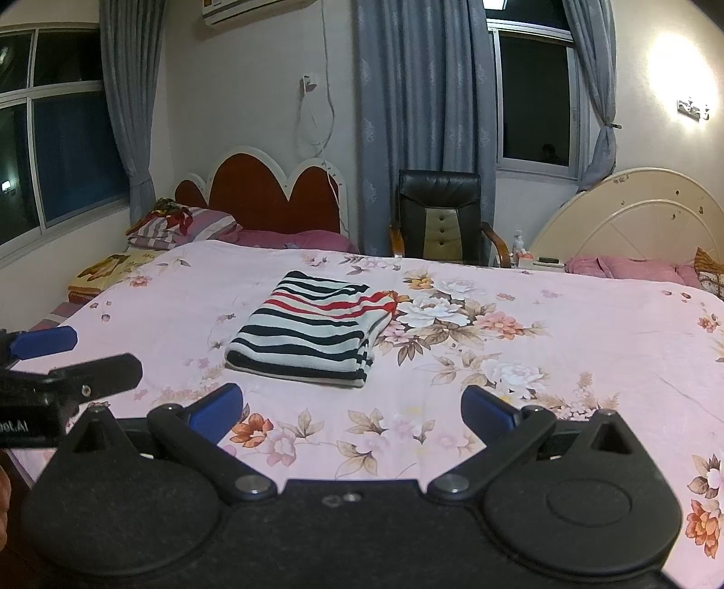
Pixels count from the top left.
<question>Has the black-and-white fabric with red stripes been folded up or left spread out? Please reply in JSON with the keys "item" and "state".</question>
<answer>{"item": "striped fabric", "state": "folded"}</answer>
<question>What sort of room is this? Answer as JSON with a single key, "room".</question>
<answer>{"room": "bedroom"}</answer>
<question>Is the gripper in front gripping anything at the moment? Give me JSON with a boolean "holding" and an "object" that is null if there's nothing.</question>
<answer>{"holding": false, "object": null}</answer>
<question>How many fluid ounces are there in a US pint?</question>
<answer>There are 16 US fluid ounces in a US pint.</answer>
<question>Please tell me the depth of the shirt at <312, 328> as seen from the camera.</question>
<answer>It's about 0.52 m away.</answer>
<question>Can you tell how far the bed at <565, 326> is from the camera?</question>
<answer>0.55 m.</answer>
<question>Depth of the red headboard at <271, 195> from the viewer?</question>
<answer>The depth is 2.01 m.</answer>
